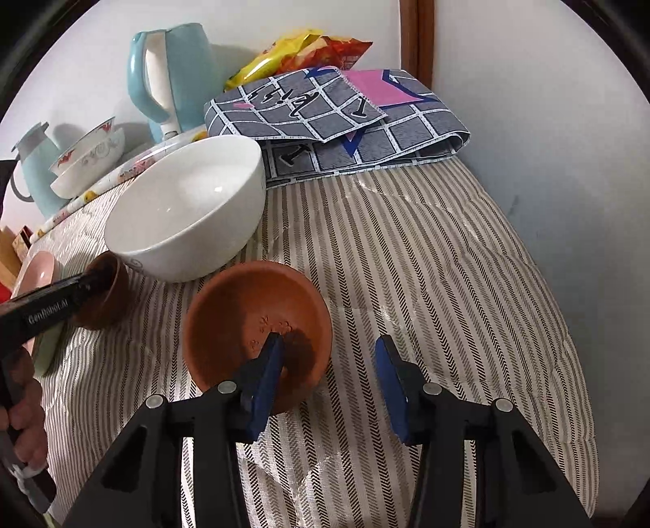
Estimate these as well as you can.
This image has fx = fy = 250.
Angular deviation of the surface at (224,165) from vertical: 38 deg
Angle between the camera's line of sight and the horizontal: 54 deg
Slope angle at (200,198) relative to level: 35 deg
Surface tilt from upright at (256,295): 40 deg
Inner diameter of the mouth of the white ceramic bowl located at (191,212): 4.6 inches
